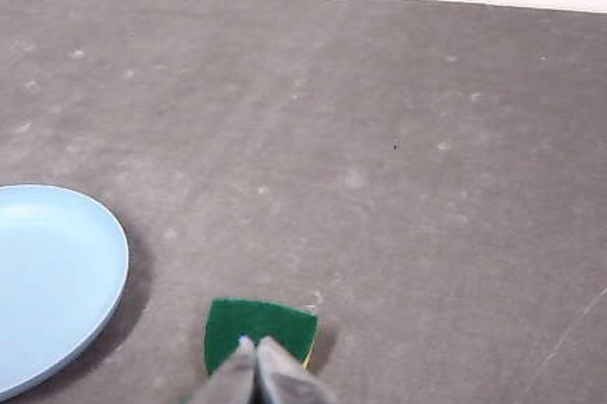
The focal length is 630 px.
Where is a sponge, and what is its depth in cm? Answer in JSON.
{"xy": [235, 317], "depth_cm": 37.7}
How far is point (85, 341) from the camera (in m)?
0.389
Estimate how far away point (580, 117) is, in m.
0.552
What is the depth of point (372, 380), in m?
0.380
